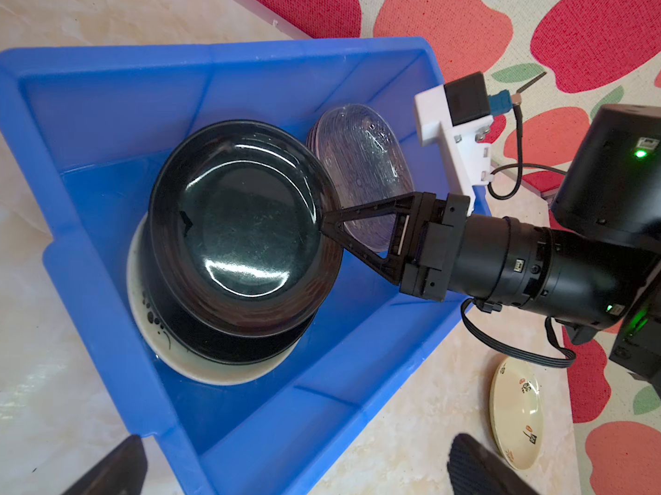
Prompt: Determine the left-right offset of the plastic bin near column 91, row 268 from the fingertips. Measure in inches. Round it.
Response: left 4 in

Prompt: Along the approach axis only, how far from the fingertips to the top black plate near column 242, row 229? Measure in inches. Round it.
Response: 6 in

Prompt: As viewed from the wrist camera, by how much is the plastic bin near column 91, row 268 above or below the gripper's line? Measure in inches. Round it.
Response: up 1 in

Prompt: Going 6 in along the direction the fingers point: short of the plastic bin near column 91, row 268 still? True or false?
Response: false

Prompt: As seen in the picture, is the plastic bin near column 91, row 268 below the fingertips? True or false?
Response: false

